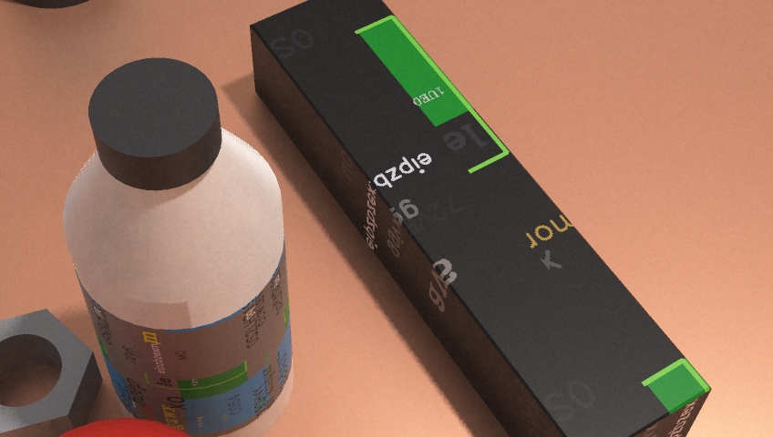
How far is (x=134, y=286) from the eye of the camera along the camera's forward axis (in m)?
0.31

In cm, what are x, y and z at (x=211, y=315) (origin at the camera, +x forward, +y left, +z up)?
(32.5, 4.5, -2.5)

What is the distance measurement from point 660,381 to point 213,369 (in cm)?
13.1

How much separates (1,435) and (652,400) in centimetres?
19.3

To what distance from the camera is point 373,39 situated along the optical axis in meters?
0.44

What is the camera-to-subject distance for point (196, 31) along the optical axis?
0.49m

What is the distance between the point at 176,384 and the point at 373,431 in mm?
77

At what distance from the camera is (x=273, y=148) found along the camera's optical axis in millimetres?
464

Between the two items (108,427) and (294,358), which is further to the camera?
(294,358)

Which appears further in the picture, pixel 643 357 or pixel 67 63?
pixel 67 63

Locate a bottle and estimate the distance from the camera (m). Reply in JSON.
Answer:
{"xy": [181, 256], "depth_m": 0.310}

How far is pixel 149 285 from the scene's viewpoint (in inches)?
12.31

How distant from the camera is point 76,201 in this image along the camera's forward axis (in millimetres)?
321

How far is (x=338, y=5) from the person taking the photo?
0.45m

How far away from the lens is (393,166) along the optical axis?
414 millimetres

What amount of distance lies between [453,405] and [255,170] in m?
0.12

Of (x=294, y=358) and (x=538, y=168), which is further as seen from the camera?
(x=538, y=168)

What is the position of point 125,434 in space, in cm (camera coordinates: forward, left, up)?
(33.6, 6.9, -5.7)
